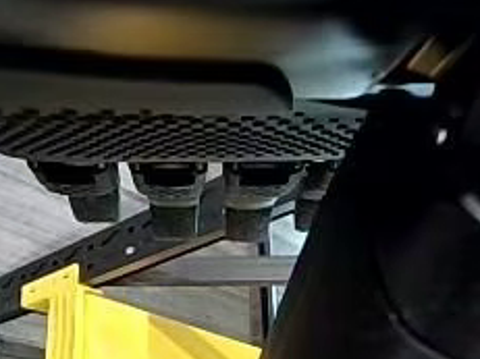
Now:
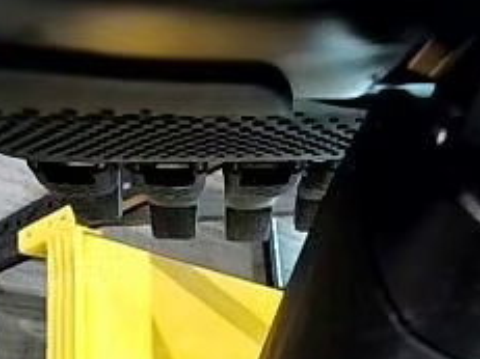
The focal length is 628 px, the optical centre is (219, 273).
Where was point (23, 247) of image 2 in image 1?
[26, 302]
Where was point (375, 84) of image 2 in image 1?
on the gripper
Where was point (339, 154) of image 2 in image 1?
on the gripper
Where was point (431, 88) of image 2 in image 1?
on the gripper
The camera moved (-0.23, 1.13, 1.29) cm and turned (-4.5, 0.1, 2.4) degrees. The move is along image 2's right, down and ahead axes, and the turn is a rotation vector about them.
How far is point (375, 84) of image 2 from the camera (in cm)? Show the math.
Match in image 1: it moves with the camera, so can't triangulate
Estimated depth ≈ 6.3 cm
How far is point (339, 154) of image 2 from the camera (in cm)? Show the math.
Match in image 1: it moves with the camera, so can't triangulate
Estimated depth ≈ 9.8 cm
